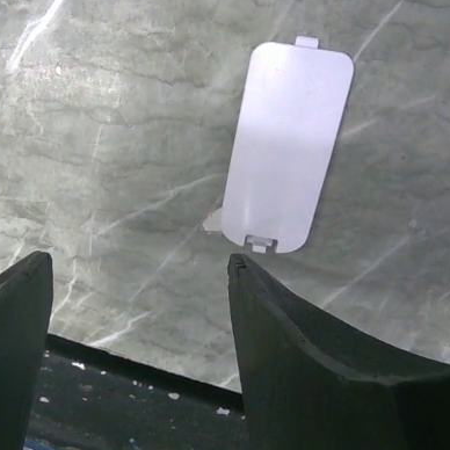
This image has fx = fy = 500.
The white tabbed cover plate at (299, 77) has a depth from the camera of 13.6 cm.
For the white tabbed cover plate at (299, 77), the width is 2.8 cm.
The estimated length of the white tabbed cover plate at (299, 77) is 6.6 cm.
